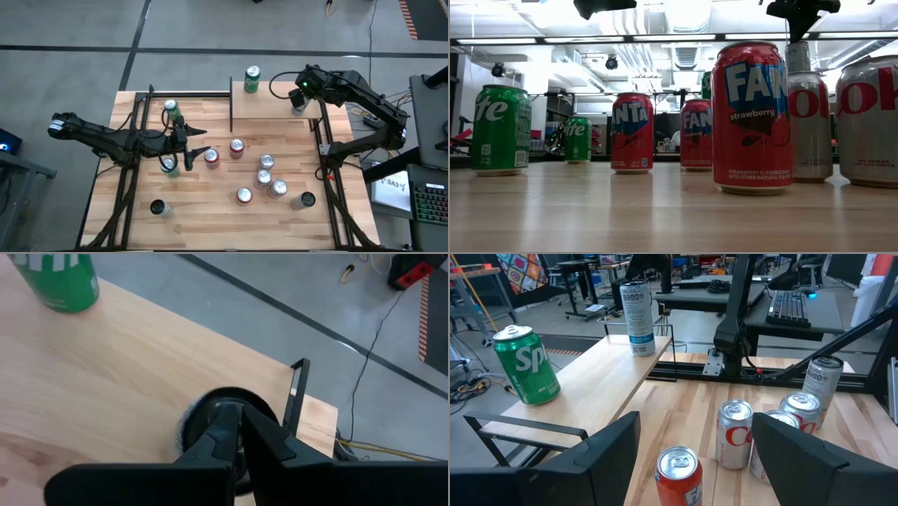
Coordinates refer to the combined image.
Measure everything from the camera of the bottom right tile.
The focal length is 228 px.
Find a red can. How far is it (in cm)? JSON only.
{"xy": [679, 475], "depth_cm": 28.5}
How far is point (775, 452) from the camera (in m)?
0.085
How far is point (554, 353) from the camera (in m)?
2.975
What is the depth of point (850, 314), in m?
3.217
